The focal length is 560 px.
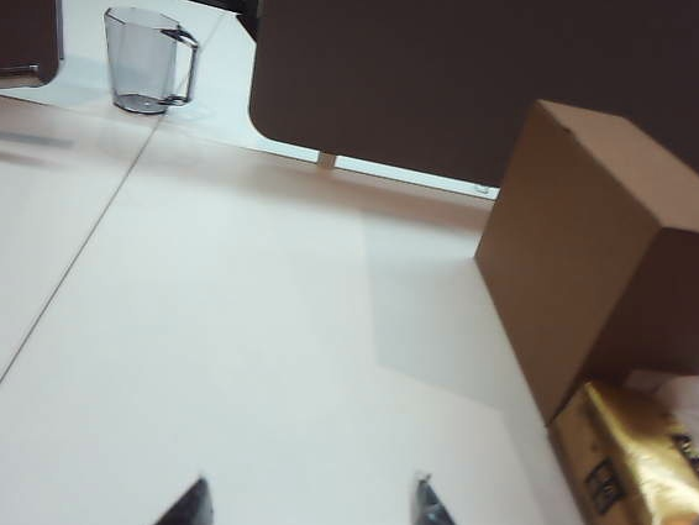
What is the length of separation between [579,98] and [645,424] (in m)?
0.44

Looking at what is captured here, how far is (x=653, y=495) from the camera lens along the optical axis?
29.7 centimetres

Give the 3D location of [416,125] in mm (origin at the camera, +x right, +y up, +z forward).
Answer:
(80, 163, 669)

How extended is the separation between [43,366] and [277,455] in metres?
0.15

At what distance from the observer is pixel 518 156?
524mm

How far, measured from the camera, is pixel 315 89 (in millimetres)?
642

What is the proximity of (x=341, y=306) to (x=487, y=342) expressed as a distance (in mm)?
129

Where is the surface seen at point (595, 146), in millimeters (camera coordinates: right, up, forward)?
(184, 86, 417)

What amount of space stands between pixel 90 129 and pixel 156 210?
18.5cm

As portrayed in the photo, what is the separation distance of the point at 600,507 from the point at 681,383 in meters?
0.10

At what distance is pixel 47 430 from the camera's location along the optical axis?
0.31 metres

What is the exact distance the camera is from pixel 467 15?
1.968 feet

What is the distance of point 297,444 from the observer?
34.2cm

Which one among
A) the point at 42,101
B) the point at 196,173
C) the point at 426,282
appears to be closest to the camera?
the point at 426,282

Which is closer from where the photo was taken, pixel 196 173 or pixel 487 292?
pixel 487 292

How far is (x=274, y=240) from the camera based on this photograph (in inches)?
21.01

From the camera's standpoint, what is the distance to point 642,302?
13.39 inches

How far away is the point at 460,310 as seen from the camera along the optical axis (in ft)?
1.66

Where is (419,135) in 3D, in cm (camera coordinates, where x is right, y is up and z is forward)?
(8.4, 15.3, 67.7)

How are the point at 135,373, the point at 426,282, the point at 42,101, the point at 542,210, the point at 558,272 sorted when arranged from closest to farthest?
the point at 135,373 → the point at 558,272 → the point at 542,210 → the point at 426,282 → the point at 42,101

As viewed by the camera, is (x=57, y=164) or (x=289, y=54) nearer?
(x=57, y=164)

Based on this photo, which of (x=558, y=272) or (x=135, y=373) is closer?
(x=135, y=373)

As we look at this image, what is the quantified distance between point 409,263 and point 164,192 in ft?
0.82
